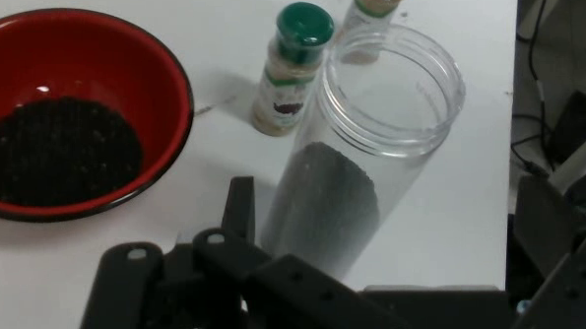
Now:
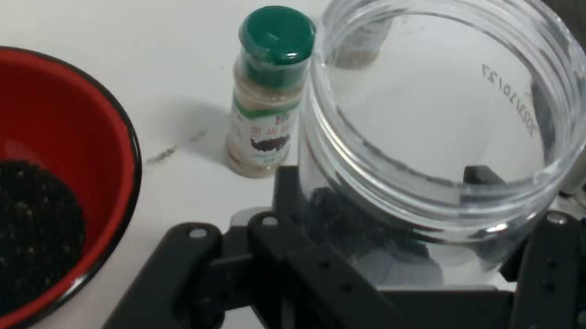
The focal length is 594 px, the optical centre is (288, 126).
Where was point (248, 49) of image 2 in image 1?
[282, 31]
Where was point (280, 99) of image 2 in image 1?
[300, 73]
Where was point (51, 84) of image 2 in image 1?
[129, 44]
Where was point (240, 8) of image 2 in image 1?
[276, 2]
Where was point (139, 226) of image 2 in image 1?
[185, 159]
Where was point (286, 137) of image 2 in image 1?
[300, 104]
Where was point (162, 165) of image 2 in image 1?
[202, 118]
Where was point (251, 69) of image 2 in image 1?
[282, 47]
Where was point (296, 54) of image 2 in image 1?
[317, 39]
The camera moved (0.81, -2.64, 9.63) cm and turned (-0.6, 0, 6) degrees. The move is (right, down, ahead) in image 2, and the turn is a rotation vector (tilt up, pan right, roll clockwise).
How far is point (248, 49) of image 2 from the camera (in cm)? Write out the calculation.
Match in image 1: (282, 31)
Lens distortion: small
Without the rotation = (282, 31) rotated by (0.6, 0, -6) degrees = (272, 26)
Disparity in x = 272 - 248 = 24 px
Pixels from centre = 272 - 288 = -16 px
Depth = (focal length * move right - pixels from centre * move ahead) / disparity = (594 * 0.81 - (-16) * 9.63) / 24 = (481.14 - (-154.08)) / 24 = 635.22 / 24 = 26.5 cm
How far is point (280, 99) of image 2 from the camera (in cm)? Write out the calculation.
Match in image 1: (300, 73)
Lens distortion: small
Without the rotation = (300, 73) rotated by (0.6, 0, -6) degrees = (294, 66)
Disparity in y = 66 - 99 = -33 px
Pixels from centre = 66 - 126 = -60 px
Depth = (focal length * move down - pixels from centre * move ahead) / disparity = (594 * (-2.64) - (-60) * 9.63) / (-33) = (-1568.16 - (-577.8)) / (-33) = -990.36 / (-33) = 30.0 cm
